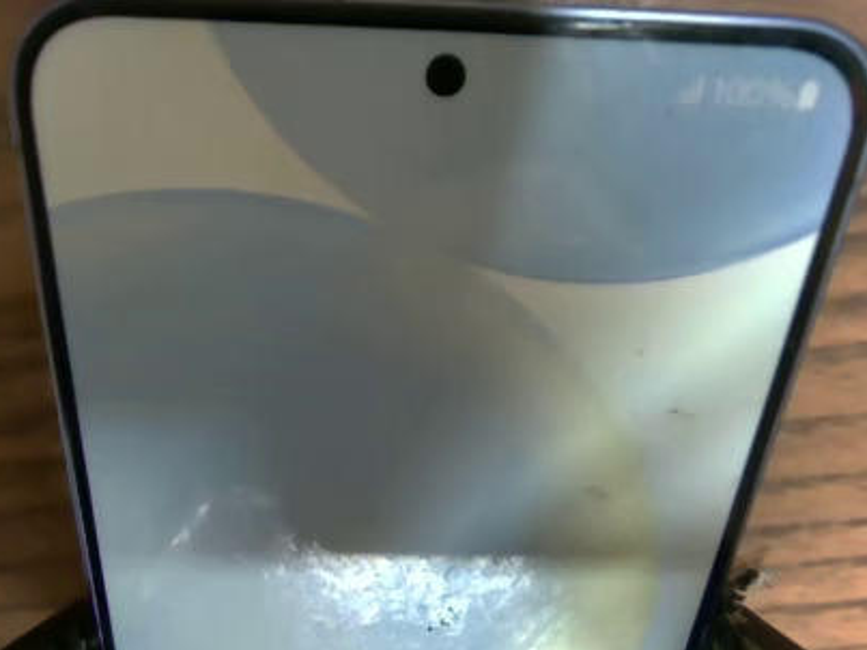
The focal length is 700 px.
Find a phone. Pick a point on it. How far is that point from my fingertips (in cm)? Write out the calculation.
Where the fingertips would meet: pixel (363, 636), depth ≈ 9.5 cm
Phone: pixel (437, 235), depth ≈ 6.4 cm
Forward = object depth − fingertip depth = 6.4 − 9.5 = -3.1 cm
Right of the fingertips ≈ 0.7 cm
Down from the fingertips ≈ -4.8 cm
Straight-line distance = √(forward² + right² + down²) = √((-3.1)² + 0.7² + (-4.8)²) = 5.8 cm
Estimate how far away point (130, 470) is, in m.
0.076
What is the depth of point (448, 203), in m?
0.062
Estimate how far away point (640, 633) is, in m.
0.086
